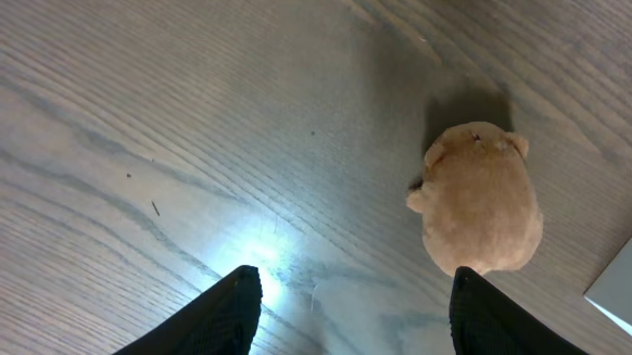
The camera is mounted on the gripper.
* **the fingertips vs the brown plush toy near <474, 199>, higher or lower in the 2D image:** lower
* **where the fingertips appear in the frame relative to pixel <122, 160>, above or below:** below
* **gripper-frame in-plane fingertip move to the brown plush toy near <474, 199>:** 7.8 centimetres right; 4.6 centimetres down
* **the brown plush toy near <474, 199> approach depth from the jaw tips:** 11.6 centimetres
